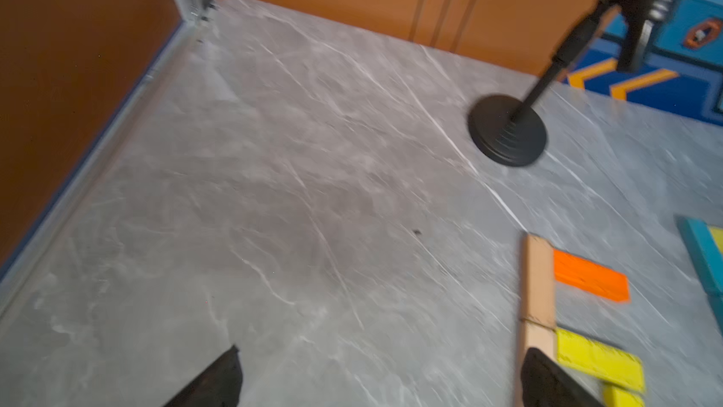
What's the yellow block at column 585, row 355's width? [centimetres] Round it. 3
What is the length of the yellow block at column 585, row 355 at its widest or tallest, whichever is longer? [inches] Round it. 3
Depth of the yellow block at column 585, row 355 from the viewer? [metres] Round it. 0.27
